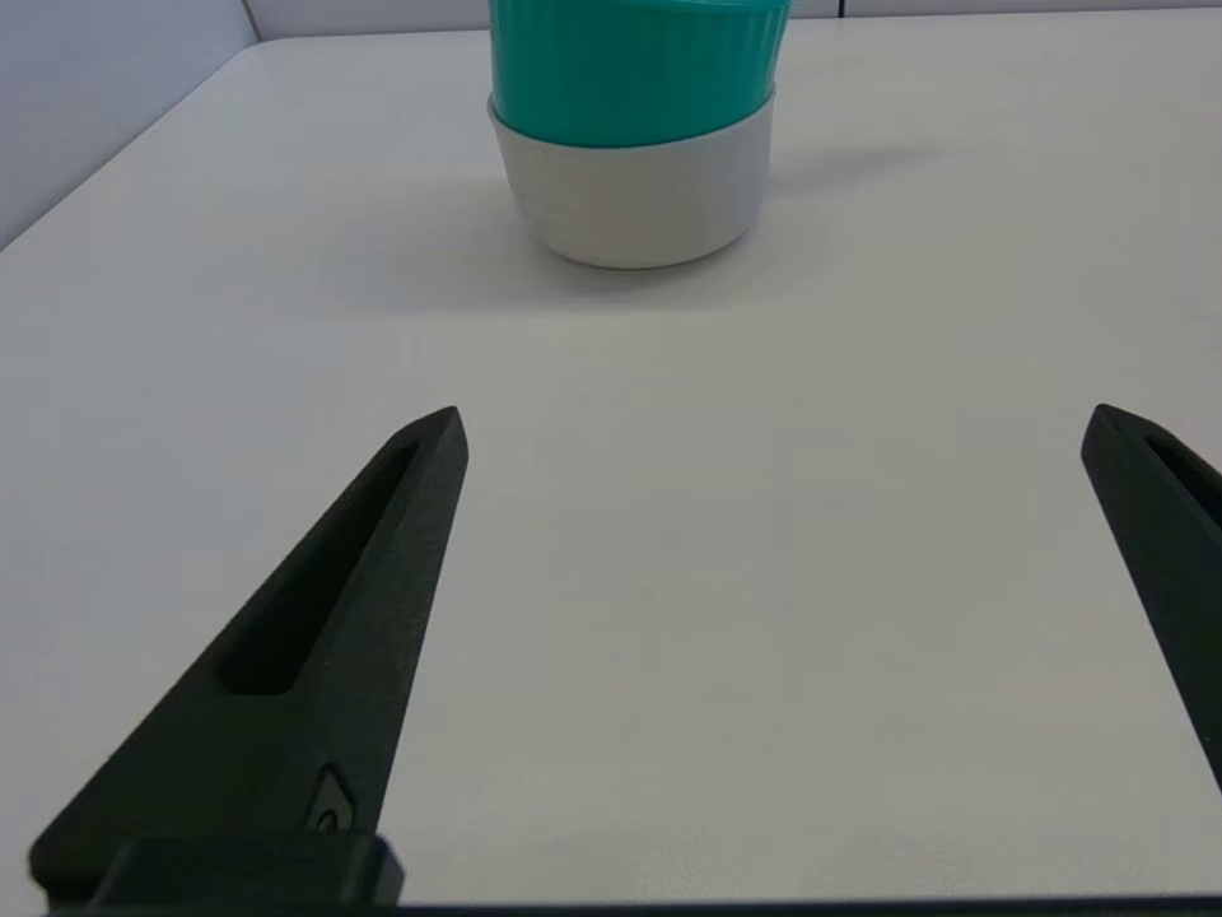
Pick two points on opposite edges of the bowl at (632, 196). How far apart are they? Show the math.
Actual size ≈ 10.5 cm
Edges: (508, 182), (764, 181)
Apparent size = √((764 - 508)² + (182 - 181)²) = 256 px
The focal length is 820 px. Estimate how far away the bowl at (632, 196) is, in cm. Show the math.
Distance from the camera = focal length · actual size / apparent size = 820 · 10.5 / 256 = 33.6 cm
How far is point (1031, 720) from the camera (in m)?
0.20
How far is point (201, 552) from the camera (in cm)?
24.5
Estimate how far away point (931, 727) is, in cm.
19.4
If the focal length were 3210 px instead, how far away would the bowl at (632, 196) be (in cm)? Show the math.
Distance from the camera = focal length · actual size / apparent size = 3210 · 10.5 / 256 = 131.7 cm
